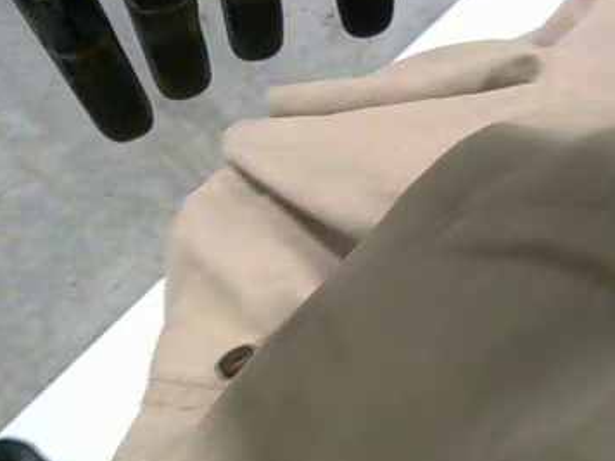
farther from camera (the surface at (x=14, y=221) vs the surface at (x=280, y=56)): the surface at (x=280, y=56)
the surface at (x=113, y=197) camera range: 25.2 inches
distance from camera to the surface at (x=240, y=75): 27.1 inches
